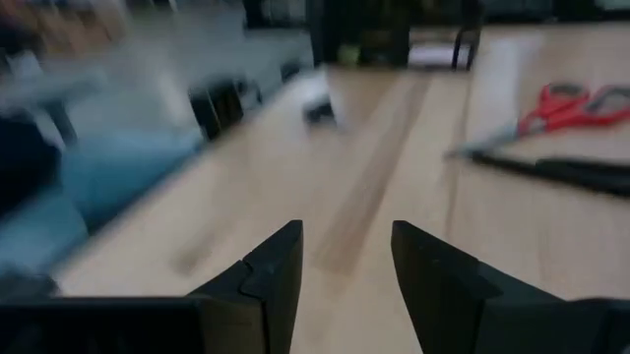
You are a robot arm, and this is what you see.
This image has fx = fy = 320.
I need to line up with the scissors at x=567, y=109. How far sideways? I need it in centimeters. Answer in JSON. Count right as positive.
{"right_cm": 21.6}

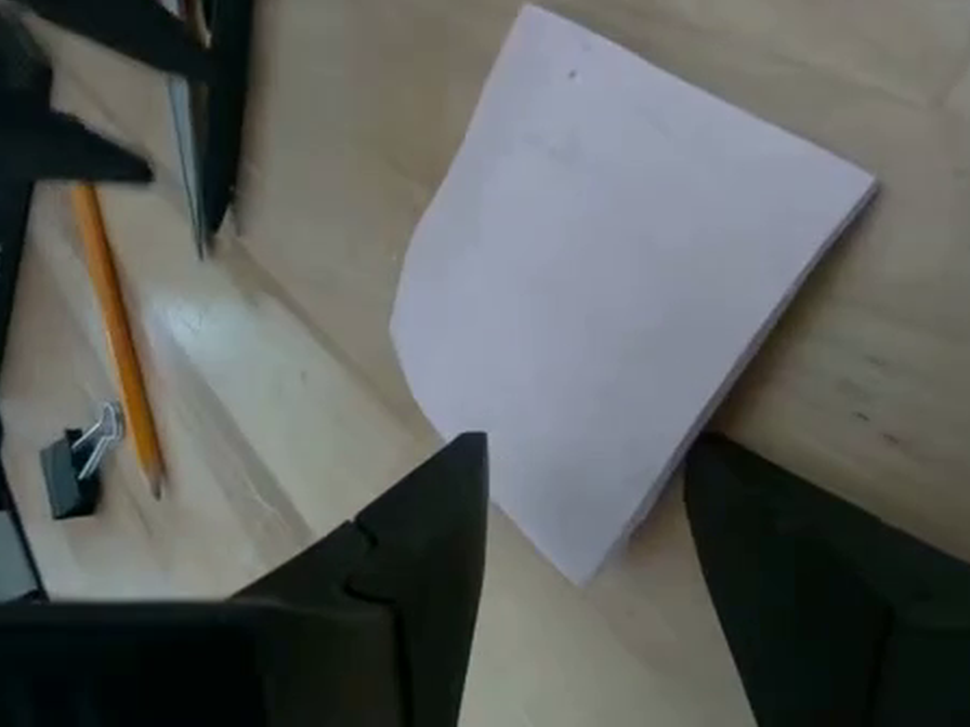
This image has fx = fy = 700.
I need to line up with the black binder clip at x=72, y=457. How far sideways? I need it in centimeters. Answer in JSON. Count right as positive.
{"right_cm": -18.2}

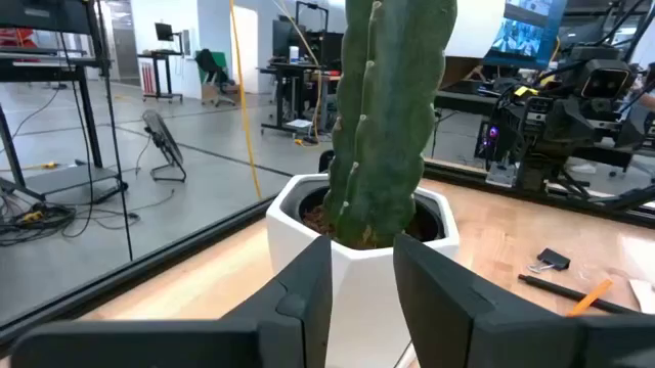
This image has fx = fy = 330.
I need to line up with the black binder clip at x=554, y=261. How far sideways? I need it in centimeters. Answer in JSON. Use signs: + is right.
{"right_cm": 28.9}

